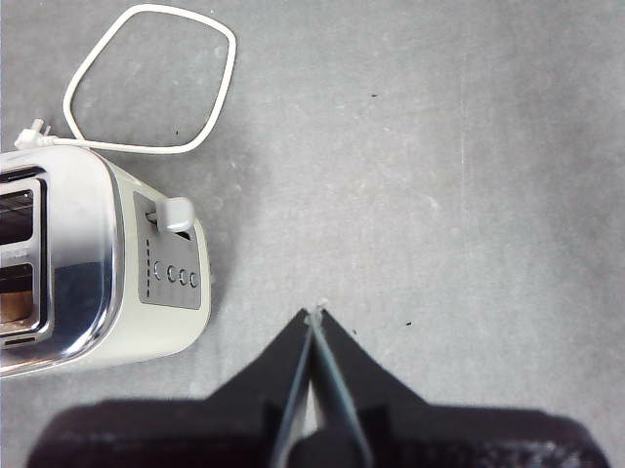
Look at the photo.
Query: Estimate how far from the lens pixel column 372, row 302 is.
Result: Looks like 43.7 cm.
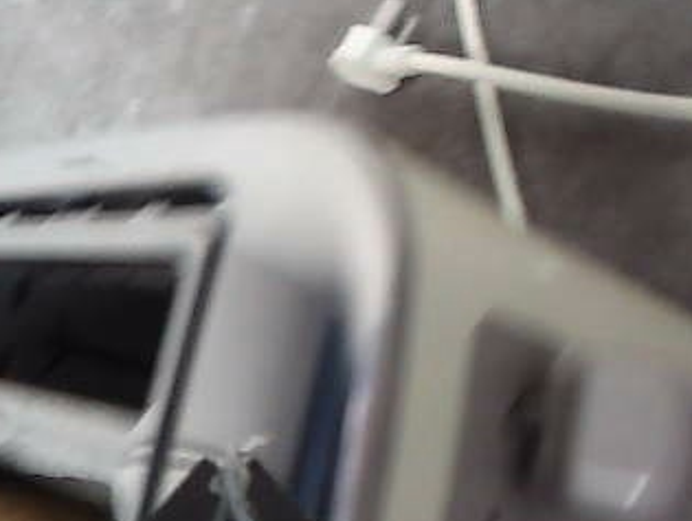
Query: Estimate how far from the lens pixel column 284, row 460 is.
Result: Looks like 17.9 cm.
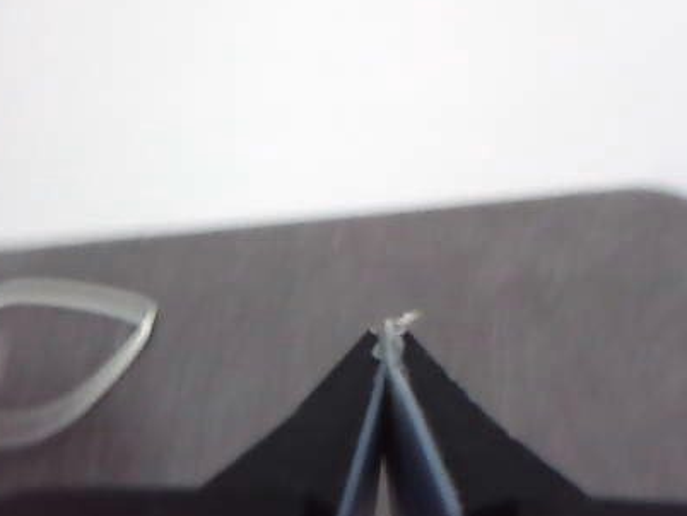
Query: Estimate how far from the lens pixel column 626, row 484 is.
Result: Looks like 43.0 cm.
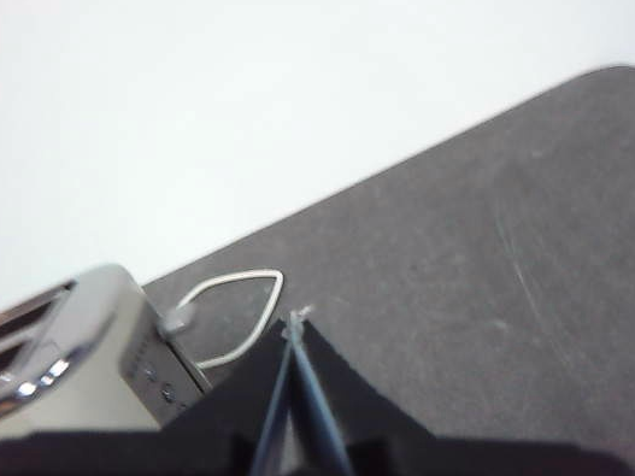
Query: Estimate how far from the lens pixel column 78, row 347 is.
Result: Looks like 32.5 cm.
